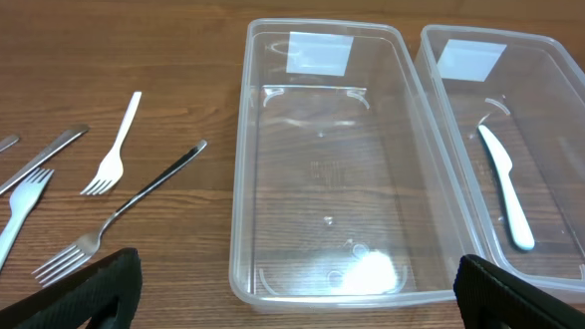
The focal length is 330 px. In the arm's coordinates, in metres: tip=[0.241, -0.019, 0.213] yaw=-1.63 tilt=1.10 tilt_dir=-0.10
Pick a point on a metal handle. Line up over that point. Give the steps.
Metal handle: at (7, 143)
Where the gripper would land: below the picture
Offset right in the picture ≈ -0.314 m
Offset up in the picture ≈ 0.193 m
Picture right, in the arm's axes = (cos(yaw), sin(yaw)) = (cos(-1.63), sin(-1.63)) = (-0.059, -0.998)
Picture up, in the arm's axes = (-sin(yaw), cos(yaw)) = (0.998, -0.059)
Move = offset right * picture right + offset up * picture up = -0.314 * (-0.059, -0.998) + 0.193 * (0.998, -0.059) = (0.211, 0.302) m
Target = tip + move = (0.241, -0.019) + (0.211, 0.302) = (0.452, 0.283) m
Distance to move = sqrt(0.211^2 + 0.302^2) = 0.368 m
Lined up before the move (within 0.02 m)? 0.368 >= 0.02, so no
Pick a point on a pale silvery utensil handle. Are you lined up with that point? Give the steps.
Pale silvery utensil handle: at (519, 224)
Where the gripper would land: below the picture
Offset right in the picture ≈ 0.265 m
Offset up in the picture ≈ 0.118 m
Picture right, in the arm's axes = (cos(yaw), sin(yaw)) = (cos(-1.63), sin(-1.63)) = (-0.059, -0.998)
Picture up, in the arm's axes = (-sin(yaw), cos(yaw)) = (0.998, -0.059)
Move = offset right * picture right + offset up * picture up = 0.265 * (-0.059, -0.998) + 0.118 * (0.998, -0.059) = (0.102, -0.271) m
Target = tip + move = (0.241, -0.019) + (0.102, -0.271) = (0.343, -0.290) m
Distance to move = sqrt(0.102^2 + (-0.271)^2) = 0.290 m
Lined up (within 0.02 m)? 0.290 >= 0.02, so no
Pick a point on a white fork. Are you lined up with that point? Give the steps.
White fork: at (112, 168)
Where the gripper would land: below the picture
Offset right in the picture ≈ -0.187 m
Offset up in the picture ≈ 0.164 m
Picture right, in the arm's axes = (cos(yaw), sin(yaw)) = (cos(-1.63), sin(-1.63)) = (-0.059, -0.998)
Picture up, in the arm's axes = (-sin(yaw), cos(yaw)) = (0.998, -0.059)
Move = offset right * picture right + offset up * picture up = -0.187 * (-0.059, -0.998) + 0.164 * (0.998, -0.059) = (0.175, 0.177) m
Target = tip + move = (0.241, -0.019) + (0.175, 0.177) = (0.416, 0.158) m
Distance to move = sqrt(0.175^2 + 0.177^2) = 0.249 m
Lined up (within 0.02 m)? 0.249 >= 0.02, so no
